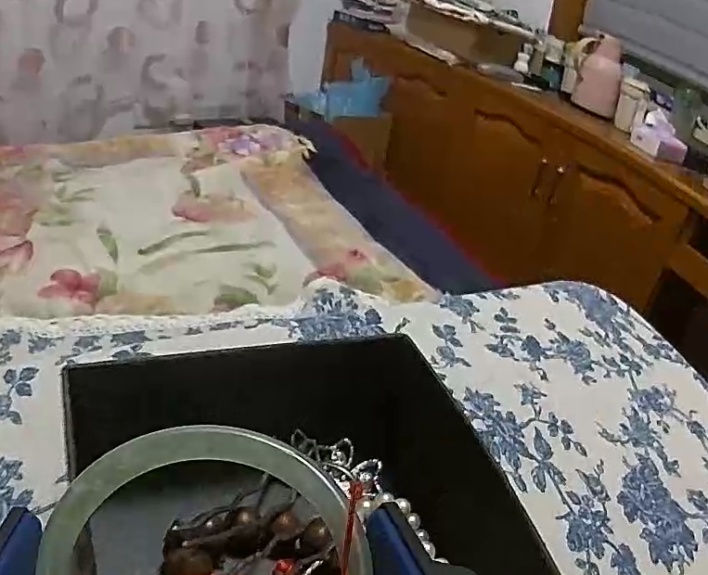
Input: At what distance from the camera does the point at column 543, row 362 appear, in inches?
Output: Around 13.2 in.
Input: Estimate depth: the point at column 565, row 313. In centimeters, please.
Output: I'd say 39.3 cm.
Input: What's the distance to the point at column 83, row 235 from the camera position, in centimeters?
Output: It's roughly 86.2 cm from the lens.
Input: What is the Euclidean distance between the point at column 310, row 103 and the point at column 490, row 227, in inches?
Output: About 28.5 in.
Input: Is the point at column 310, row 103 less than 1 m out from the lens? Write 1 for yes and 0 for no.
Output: 0
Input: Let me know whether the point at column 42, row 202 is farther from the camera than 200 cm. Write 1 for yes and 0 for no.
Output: 0
